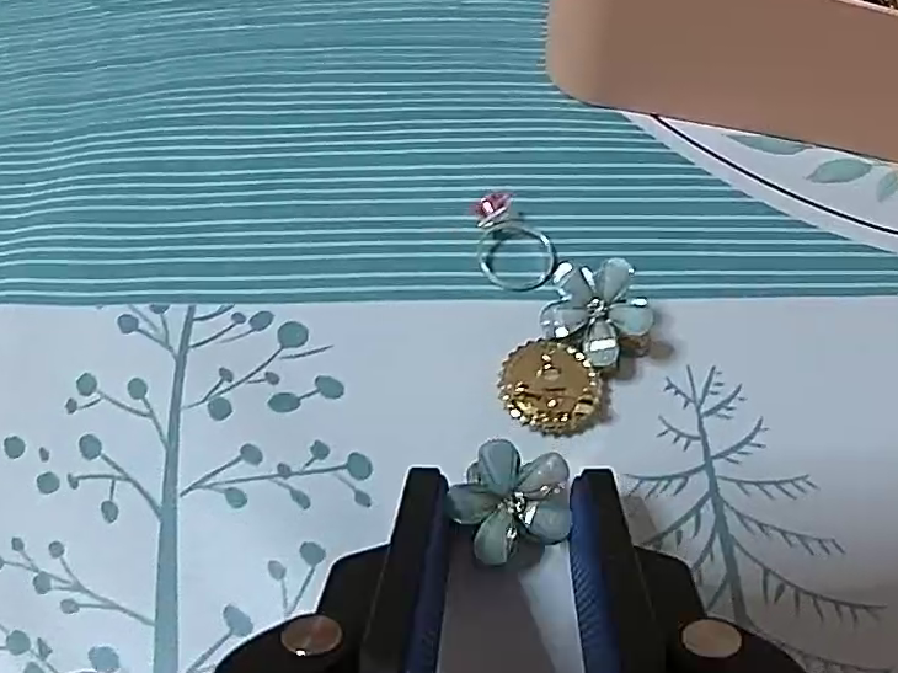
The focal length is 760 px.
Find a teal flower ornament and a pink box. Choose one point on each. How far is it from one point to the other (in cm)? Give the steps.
Teal flower ornament: at (517, 500), depth ≈ 12.9 cm
Pink box: at (647, 33), depth ≈ 17.8 cm
Gap across the image ≈ 10.7 cm
Depth gap = 17.8 − 12.9 = 4.9 cm
Distance = √(gap across the image² + depth gap²) = √(10.7² + 4.9²) = 11.8 cm
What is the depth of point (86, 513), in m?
0.13
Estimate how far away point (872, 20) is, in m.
0.16
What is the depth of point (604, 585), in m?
0.09
